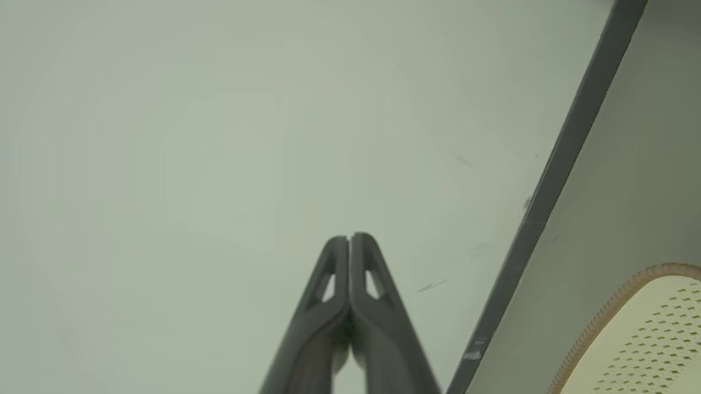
**The spot at x=312, y=213 is less than 0.41 m from camera, true?**
no

**Range to the spot at x=501, y=258 in m? No need to be exact.**
approximately 0.77 m

**Estimate how far from the lens the spot at x=12, y=181 is. Report lengths in m. No need to be exact.**
approximately 0.54 m

**What is the depth value of the spot at x=363, y=110 in m? No need to be exact.**
approximately 0.58 m

